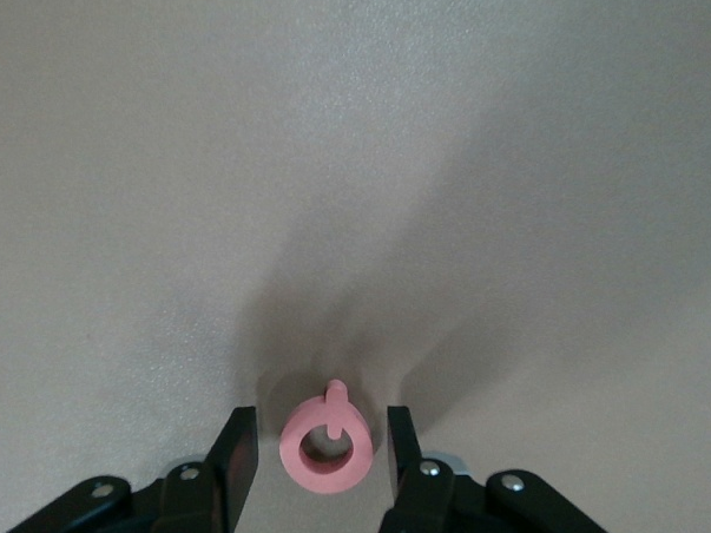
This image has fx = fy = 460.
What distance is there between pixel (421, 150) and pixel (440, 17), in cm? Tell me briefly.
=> The distance from pixel (421, 150) to pixel (440, 17) is 4.4 cm.
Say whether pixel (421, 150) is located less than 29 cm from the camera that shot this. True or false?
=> True
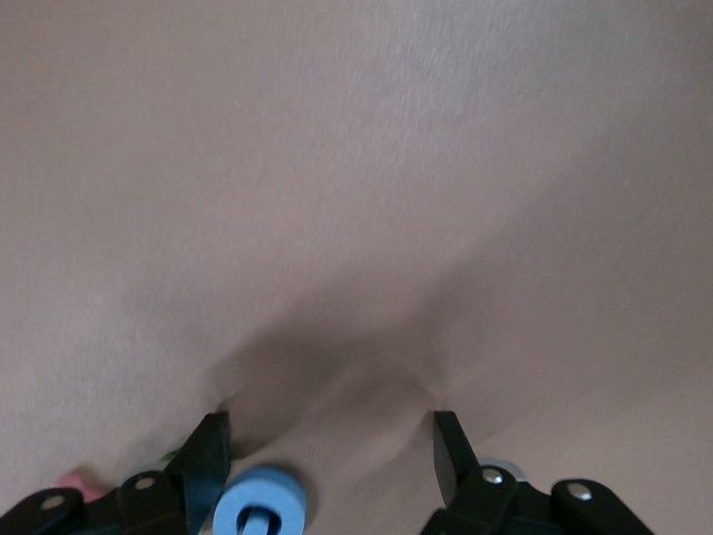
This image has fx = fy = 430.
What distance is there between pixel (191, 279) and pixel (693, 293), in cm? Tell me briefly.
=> The distance from pixel (191, 279) to pixel (693, 293) is 17.3 cm.
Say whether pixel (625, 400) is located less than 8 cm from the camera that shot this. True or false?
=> False
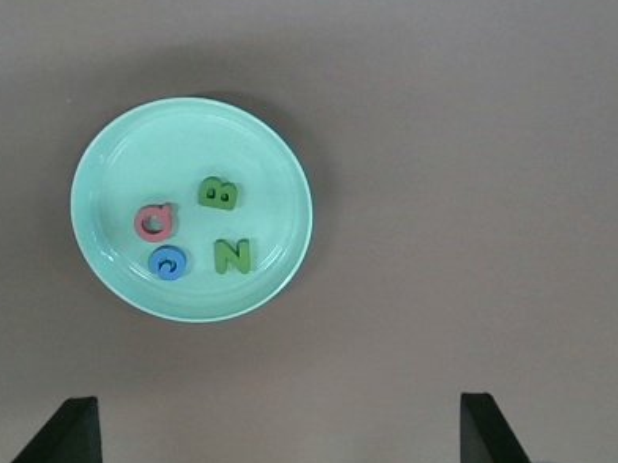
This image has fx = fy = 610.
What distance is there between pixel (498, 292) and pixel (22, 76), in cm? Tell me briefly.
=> The distance from pixel (498, 292) to pixel (22, 76) is 45.1 cm.
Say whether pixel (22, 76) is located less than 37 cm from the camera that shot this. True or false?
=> False
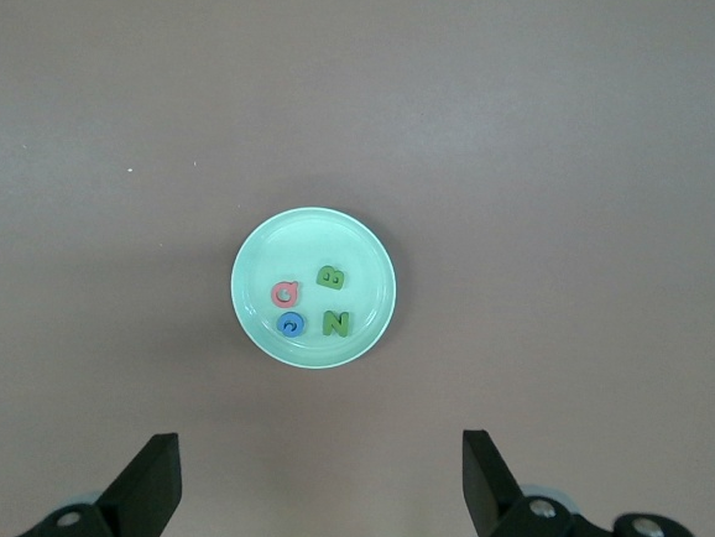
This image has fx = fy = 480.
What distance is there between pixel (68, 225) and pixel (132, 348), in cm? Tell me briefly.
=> The distance from pixel (68, 225) to pixel (132, 348) is 17.5 cm.
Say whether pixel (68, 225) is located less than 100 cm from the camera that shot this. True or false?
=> True
